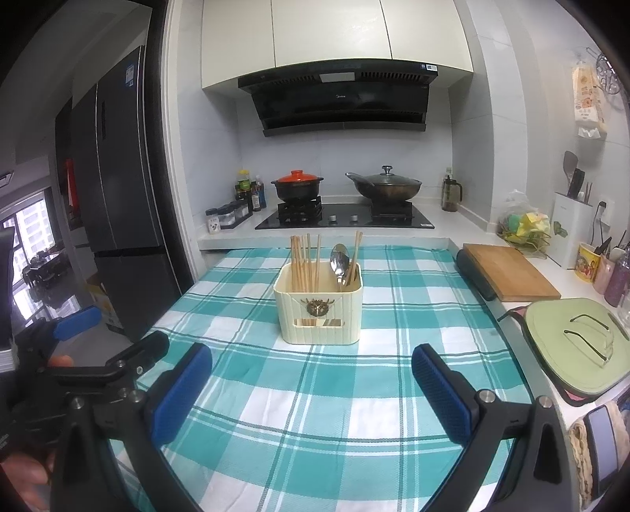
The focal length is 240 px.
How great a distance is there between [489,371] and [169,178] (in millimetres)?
1145

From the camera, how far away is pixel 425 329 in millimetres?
466

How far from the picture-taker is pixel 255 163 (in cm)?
132.3

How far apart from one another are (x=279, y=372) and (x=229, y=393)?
0.098m

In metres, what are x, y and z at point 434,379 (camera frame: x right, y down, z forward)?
(0.054, 0.047, 0.089)

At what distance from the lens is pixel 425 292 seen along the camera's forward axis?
0.583 meters

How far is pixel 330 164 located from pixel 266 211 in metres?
0.447

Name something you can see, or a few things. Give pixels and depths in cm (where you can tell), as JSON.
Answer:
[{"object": "holder", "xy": [318, 309], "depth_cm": 42.1}, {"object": "green board", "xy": [575, 347]}, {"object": "wooden cutting board", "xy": [510, 270], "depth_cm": 48.3}]

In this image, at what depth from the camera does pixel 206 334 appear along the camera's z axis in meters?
0.509

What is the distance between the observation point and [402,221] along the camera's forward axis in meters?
0.951

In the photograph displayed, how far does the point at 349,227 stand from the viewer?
92.5 centimetres

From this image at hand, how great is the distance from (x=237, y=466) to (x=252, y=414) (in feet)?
0.308

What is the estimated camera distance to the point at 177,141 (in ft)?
2.466

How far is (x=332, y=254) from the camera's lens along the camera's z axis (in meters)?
0.497

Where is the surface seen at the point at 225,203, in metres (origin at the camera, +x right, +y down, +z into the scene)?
(-0.450, -0.362, 1.180)

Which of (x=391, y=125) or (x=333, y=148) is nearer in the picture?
(x=391, y=125)

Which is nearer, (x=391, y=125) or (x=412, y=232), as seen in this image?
(x=412, y=232)

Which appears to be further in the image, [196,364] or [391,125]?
[391,125]
